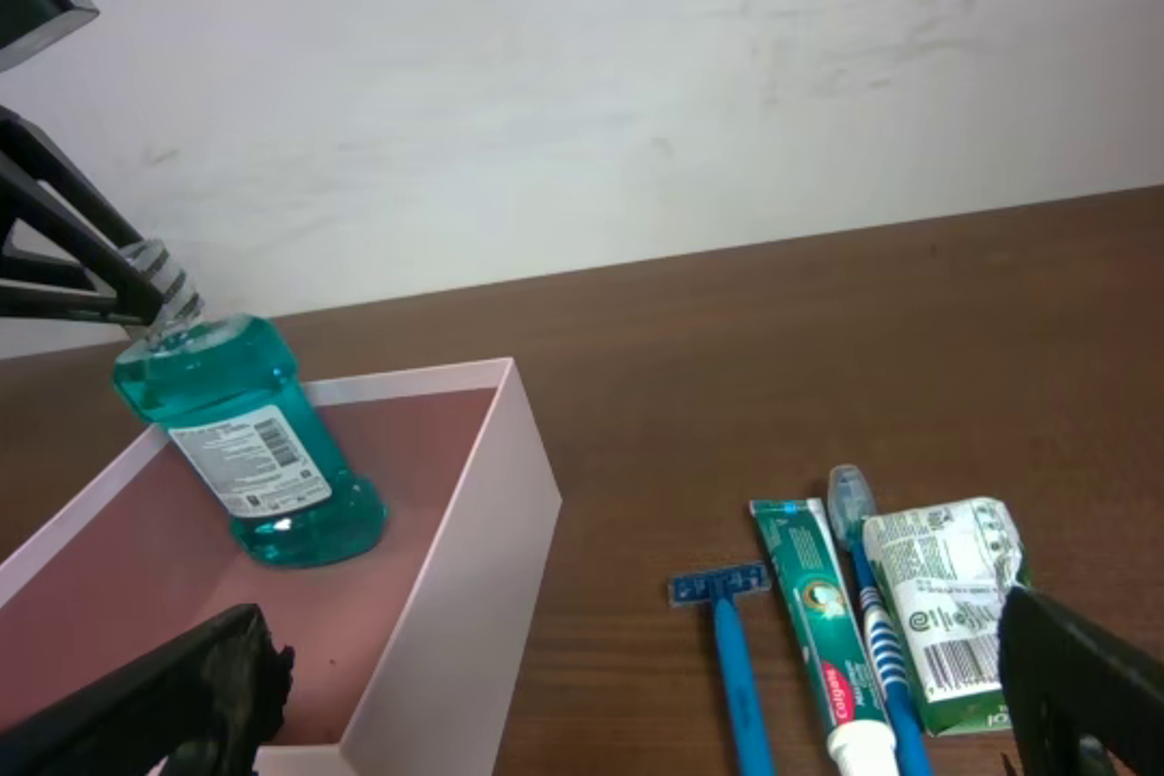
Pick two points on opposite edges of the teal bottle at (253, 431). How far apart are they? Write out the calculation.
Actual size ≈ 14.4 cm
Edge pixels: (162, 317), (352, 555)
Size in pixels = √((352 − 162)² + (555 − 317)²) = 305 px
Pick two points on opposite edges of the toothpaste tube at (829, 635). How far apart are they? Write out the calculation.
Actual size ≈ 2.1 cm
Edge pixels: (800, 645), (856, 627)
Size in pixels = √((856 − 800)² + (645 − 627)²) = 59 px
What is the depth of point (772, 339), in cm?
47.4
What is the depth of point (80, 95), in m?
0.611
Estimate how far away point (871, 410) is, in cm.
38.7
